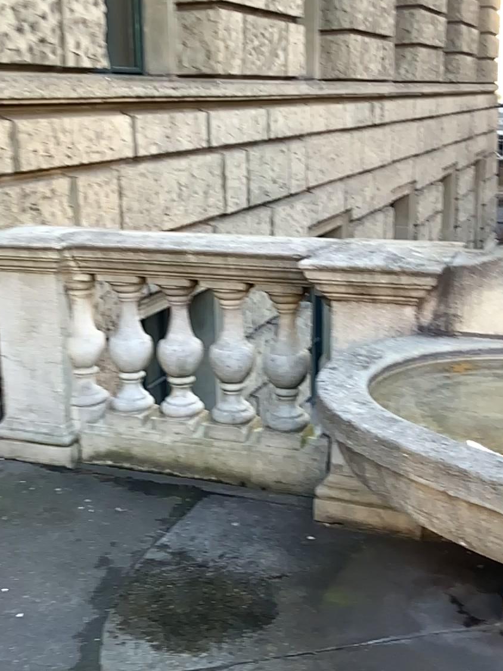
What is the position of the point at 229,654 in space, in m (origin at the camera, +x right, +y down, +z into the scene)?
(-0.07, 0.96, 2.90)

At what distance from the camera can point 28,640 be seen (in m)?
2.96

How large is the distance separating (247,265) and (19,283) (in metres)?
1.08

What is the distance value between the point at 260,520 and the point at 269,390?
22.1 inches

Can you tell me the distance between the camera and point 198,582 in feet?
10.9

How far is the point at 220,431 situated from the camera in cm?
415

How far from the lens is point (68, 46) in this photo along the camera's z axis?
16.1ft

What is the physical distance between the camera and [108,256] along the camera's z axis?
409 cm

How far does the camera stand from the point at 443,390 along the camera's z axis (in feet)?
12.3

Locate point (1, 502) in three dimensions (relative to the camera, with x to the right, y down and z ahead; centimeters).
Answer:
(-105, 70, 399)

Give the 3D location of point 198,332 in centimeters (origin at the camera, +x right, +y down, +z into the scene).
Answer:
(-23, -1, 413)

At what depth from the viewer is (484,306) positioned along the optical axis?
11.2ft

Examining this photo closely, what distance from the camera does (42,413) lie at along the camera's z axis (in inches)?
172

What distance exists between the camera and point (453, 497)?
2376mm
